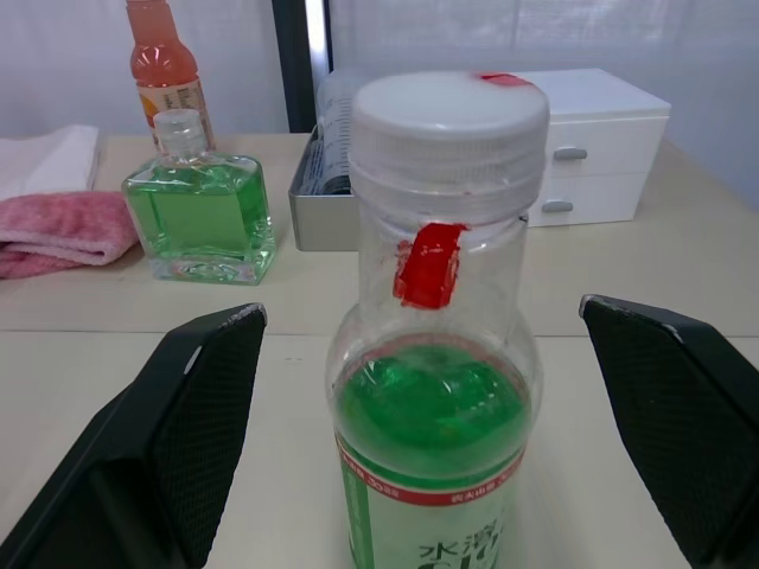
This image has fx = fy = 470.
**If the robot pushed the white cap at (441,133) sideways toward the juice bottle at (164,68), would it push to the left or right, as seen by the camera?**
Left

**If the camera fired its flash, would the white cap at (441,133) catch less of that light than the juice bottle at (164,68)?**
No

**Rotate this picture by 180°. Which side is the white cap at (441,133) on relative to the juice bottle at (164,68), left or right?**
Left

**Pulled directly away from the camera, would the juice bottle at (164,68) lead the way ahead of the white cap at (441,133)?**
Yes

